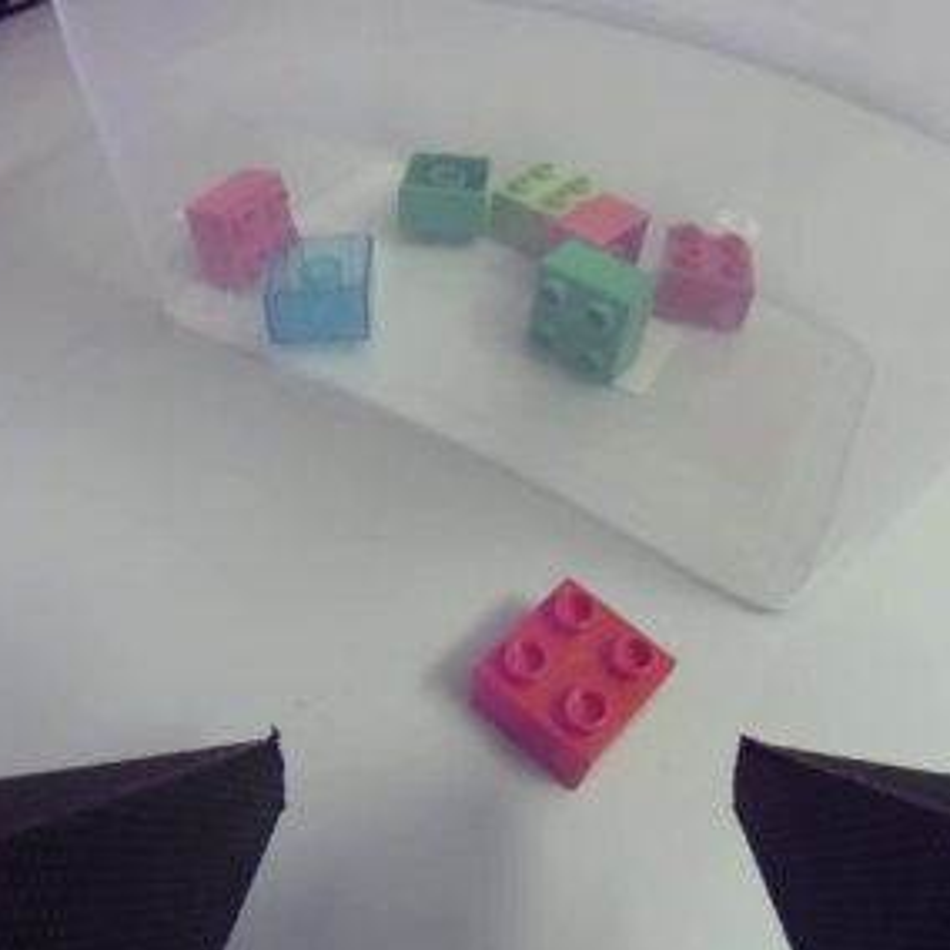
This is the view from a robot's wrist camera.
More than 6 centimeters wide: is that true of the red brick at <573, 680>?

Nope

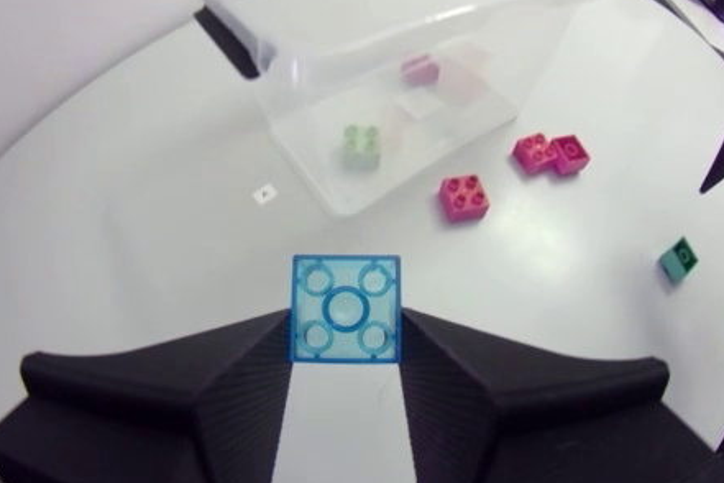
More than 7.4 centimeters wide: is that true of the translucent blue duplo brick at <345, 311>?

Nope

